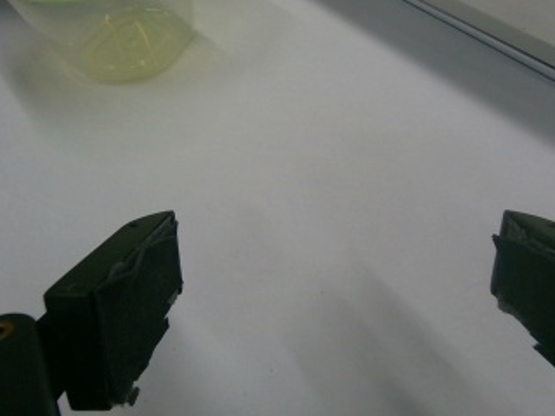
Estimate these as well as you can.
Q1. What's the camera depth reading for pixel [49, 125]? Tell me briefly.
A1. 209 mm, roughly.

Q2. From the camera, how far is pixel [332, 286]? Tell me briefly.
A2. 143 mm, roughly.

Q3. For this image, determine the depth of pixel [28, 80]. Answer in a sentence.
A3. It's about 230 mm away.

